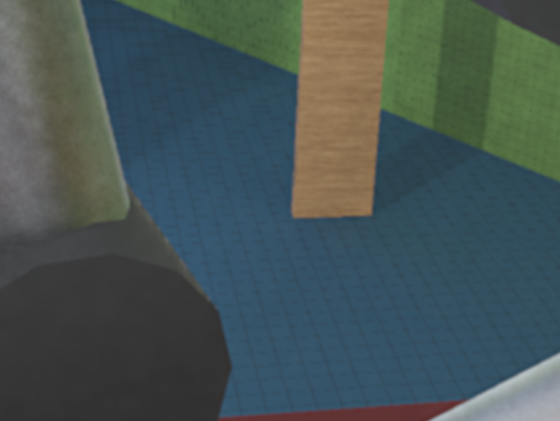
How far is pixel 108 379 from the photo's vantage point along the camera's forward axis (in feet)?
1.19

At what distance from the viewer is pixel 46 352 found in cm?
35.0

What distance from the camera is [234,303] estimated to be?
253.6cm

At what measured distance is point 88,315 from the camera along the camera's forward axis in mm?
350

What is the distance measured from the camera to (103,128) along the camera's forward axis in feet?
1.19
